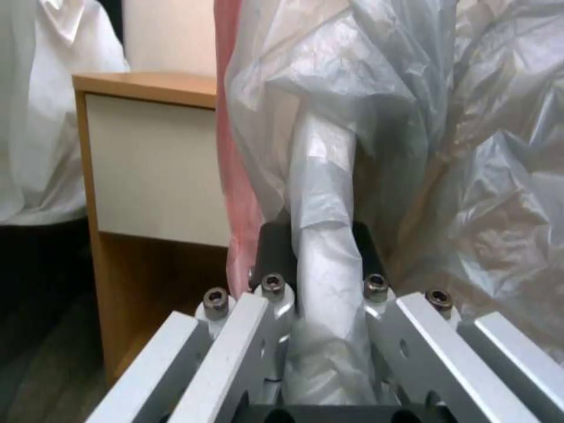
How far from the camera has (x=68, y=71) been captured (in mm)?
436

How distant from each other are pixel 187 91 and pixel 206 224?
0.137m

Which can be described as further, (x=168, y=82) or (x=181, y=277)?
(x=181, y=277)

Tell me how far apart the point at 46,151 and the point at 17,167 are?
0.155m

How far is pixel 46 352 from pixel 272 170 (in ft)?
2.218

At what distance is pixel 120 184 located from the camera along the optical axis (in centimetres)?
39.3

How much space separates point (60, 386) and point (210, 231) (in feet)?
1.298

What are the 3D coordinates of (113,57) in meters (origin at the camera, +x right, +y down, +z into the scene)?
(-0.338, -0.230, 0.568)

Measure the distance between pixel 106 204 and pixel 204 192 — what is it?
0.143 metres

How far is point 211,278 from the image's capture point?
0.747 m

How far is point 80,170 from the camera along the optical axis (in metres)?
0.444

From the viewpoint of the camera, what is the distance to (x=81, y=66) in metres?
0.467

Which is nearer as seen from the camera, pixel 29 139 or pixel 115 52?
pixel 29 139

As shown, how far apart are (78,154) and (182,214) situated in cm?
19.3

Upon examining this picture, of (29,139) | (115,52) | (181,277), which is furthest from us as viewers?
(181,277)

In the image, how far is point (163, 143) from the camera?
0.374 metres

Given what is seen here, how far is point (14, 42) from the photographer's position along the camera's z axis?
0.195 metres

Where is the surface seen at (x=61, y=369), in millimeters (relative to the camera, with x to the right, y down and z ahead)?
(-425, 229, 546)

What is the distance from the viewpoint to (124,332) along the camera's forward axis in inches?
20.29

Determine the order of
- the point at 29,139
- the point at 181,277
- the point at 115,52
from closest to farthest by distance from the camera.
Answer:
the point at 29,139 → the point at 115,52 → the point at 181,277

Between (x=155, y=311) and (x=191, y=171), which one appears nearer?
(x=191, y=171)

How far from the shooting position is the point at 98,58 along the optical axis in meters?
0.528

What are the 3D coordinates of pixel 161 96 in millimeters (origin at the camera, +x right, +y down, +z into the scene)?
(-147, -105, 348)
